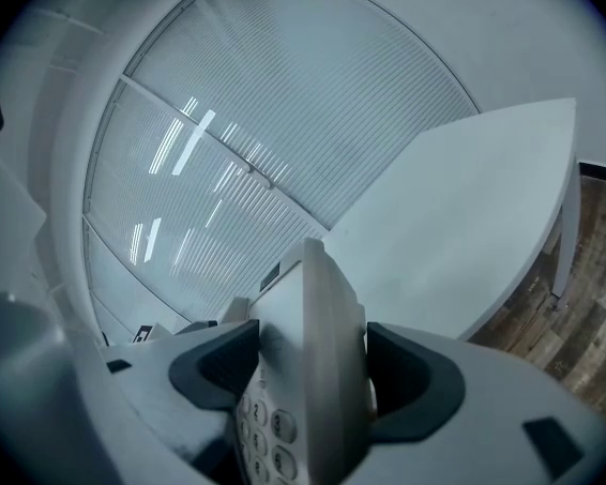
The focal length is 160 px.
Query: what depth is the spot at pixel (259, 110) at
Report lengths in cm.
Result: 55.4 cm
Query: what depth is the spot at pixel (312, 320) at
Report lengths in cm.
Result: 7.7 cm
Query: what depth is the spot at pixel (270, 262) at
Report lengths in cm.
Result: 79.5 cm
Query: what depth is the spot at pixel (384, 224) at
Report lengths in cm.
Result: 38.2 cm
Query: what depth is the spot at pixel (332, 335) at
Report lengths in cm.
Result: 7.6 cm
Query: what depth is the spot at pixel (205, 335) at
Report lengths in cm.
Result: 7.2 cm
